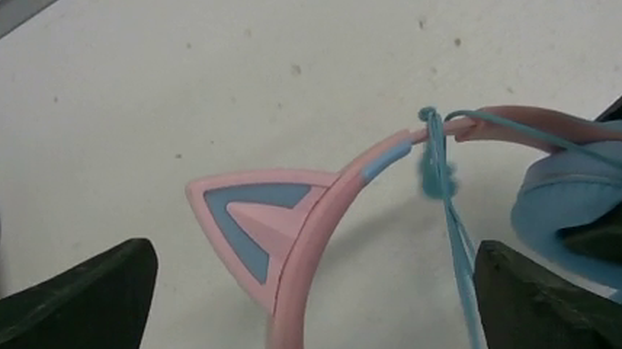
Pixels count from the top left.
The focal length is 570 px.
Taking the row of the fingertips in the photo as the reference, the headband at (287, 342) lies below it.
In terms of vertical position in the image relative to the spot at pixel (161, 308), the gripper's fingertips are further up.
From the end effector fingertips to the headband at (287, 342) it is 47 mm.
